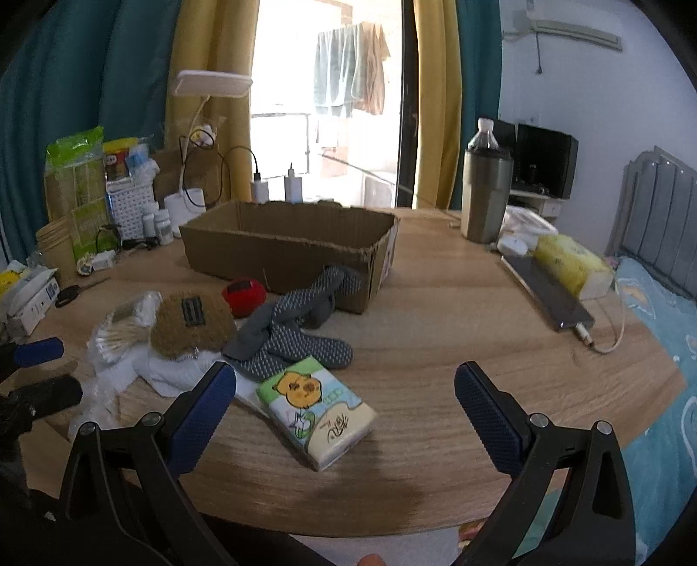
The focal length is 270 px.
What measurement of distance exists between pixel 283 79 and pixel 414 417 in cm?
206.7

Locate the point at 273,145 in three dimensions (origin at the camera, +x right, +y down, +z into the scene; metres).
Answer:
(-0.540, -1.059, 1.802)

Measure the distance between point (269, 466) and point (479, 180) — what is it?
1.480ft

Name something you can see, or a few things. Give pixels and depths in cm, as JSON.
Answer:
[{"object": "cardboard box", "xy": [283, 257], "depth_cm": 25.1}]

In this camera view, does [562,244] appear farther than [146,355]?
Yes

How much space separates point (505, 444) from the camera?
61 millimetres

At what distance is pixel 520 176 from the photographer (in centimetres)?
145.7

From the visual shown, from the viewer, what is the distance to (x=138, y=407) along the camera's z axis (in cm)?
14.8

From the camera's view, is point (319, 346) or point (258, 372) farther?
point (319, 346)

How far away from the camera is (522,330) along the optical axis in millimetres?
230

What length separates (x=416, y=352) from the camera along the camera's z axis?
0.710ft

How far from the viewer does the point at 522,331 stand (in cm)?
22.8

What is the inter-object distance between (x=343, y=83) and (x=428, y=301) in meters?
1.753

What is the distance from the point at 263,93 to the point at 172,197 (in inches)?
63.40

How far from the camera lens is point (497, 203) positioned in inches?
14.88

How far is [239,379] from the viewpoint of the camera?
0.171 metres

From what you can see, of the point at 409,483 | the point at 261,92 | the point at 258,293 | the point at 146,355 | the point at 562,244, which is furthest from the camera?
the point at 261,92

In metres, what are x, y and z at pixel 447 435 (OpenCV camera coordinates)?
(0.068, 0.099, 0.148)
